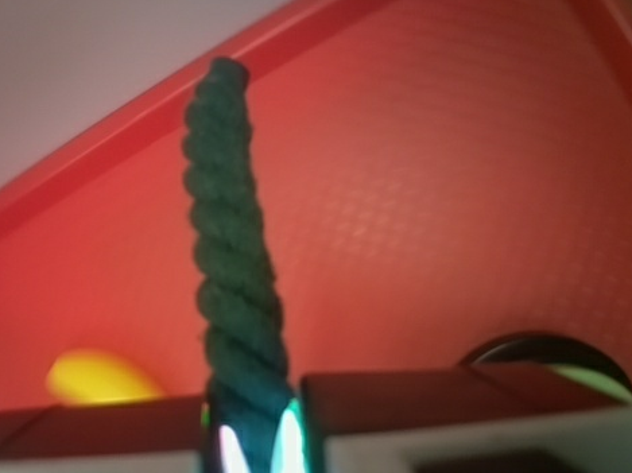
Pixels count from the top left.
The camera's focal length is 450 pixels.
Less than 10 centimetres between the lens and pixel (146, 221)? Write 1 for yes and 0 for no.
0
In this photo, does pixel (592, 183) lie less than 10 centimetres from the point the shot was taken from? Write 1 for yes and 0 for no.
0
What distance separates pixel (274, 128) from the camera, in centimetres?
23 centimetres
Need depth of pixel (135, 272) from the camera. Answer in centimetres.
23 centimetres
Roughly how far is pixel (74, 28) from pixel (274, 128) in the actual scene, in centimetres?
10 centimetres
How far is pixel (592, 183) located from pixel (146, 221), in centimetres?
22 centimetres
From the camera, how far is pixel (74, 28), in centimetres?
18 centimetres
